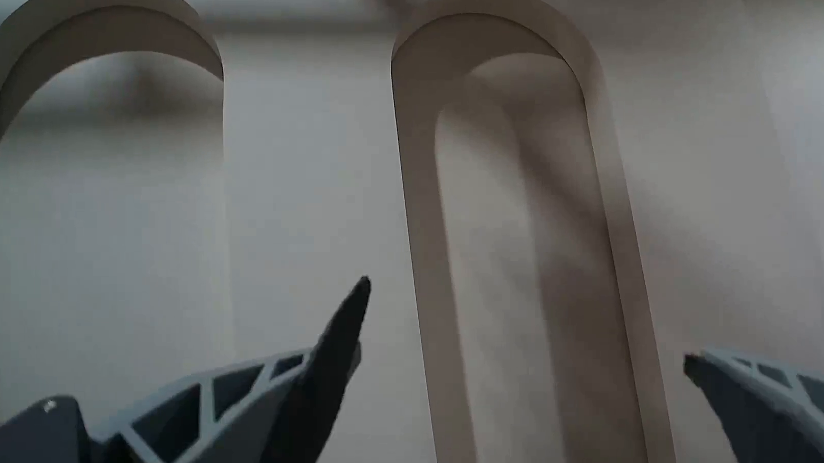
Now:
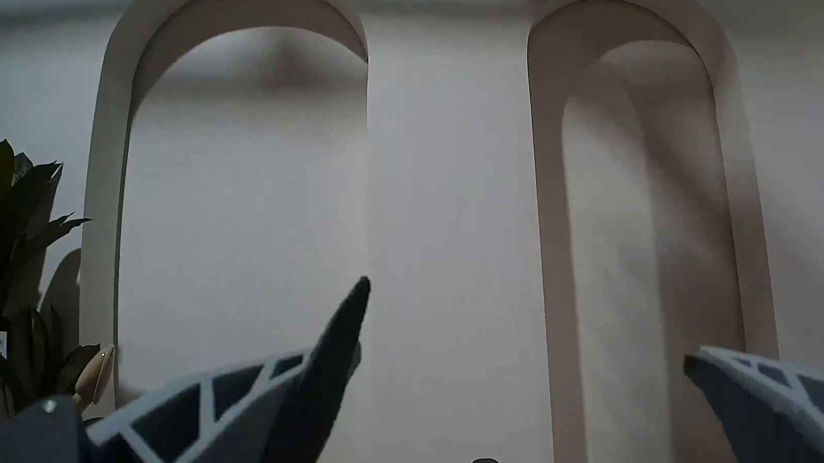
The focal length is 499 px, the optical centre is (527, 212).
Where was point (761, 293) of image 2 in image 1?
[637, 293]
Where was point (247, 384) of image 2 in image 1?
on the gripper
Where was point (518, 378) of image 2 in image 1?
[397, 400]
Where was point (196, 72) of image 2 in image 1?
[55, 103]
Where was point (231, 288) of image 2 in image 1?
[95, 329]
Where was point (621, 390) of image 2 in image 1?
[508, 401]
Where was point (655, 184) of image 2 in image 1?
[531, 194]
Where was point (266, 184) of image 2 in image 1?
[125, 218]
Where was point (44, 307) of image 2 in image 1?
out of view
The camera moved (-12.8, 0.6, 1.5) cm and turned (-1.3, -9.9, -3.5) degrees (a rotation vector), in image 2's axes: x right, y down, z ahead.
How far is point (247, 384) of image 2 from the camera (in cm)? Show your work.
In image 1: it moves with the camera, so can't triangulate
Depth by eye ≈ 8.2 cm
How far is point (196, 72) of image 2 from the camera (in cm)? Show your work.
In image 1: (55, 103)
Lens distortion: too large to triangulate
Depth by eye ≈ 153.6 cm
